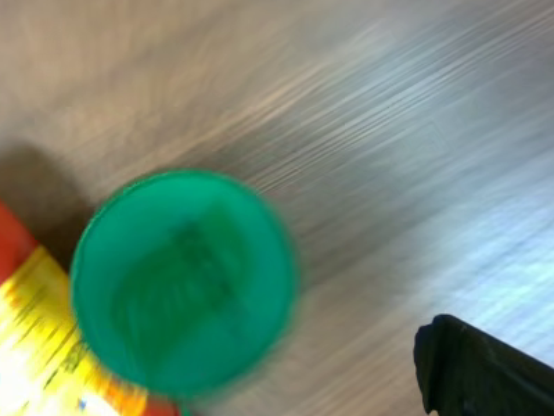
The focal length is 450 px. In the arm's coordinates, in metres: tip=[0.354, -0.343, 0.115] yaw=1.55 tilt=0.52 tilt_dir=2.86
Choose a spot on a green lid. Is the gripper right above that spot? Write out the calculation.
Green lid: pixel (186, 273)
Where the gripper would land: (190, 298)
Gap right in the image ≈ -0.001 m
Gap up in the image ≈ 0.008 m
Image right, in the arm's axes = (cos(yaw), sin(yaw)) = (cos(1.55), sin(1.55)) = (0.021, 1.000)
Image up, in the arm's axes = (-sin(yaw), cos(yaw)) = (-1.000, 0.021)
Move = gap right · image right + gap up · image up = -0.001 · (0.021, 1.000) + 0.008 · (-1.000, 0.021) = (-0.008, -0.001) m
Goal = tip + move = (0.354, -0.343) + (-0.008, -0.001) = (0.346, -0.344) m
Length of the move = √((-0.008)² + (-0.001)²) = 0.008 m
Lined up (within 0.02 m)? 0.008 < 0.02, so yes
